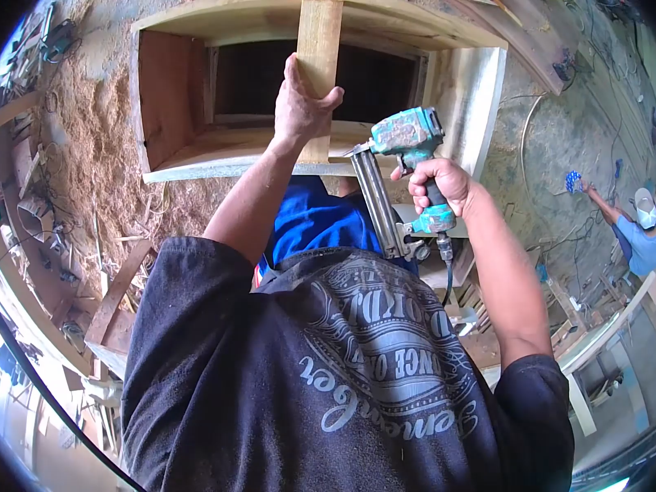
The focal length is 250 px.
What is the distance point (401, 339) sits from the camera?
0.755ft

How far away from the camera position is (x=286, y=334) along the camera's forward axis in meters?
0.223

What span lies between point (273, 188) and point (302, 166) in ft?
0.419

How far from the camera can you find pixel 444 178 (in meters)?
0.319

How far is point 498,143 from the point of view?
42.15 inches

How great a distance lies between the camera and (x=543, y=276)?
1.568 metres

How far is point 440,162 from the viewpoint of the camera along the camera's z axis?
1.044 ft

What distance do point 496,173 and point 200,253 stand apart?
157.4cm

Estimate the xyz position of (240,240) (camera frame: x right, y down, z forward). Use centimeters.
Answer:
(-10.7, -0.6, 29.5)

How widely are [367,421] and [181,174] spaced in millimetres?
490

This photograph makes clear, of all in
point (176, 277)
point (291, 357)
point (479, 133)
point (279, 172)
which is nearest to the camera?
point (291, 357)

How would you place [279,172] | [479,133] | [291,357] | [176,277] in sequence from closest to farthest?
[291,357], [176,277], [279,172], [479,133]

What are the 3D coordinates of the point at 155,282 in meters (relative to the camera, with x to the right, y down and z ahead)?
(-0.181, 0.038, 0.217)

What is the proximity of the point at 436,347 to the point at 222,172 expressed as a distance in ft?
1.444

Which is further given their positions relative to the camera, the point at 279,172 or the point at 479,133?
the point at 479,133

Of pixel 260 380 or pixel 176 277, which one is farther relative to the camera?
pixel 176 277

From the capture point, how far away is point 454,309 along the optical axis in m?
1.184

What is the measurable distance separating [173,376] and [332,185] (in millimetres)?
1146

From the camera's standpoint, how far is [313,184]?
57.4 cm

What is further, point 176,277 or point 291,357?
point 176,277

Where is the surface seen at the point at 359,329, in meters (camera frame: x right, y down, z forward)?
(0.036, 0.094, 0.271)

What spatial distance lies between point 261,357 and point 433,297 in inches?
9.56

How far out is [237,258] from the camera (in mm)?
282
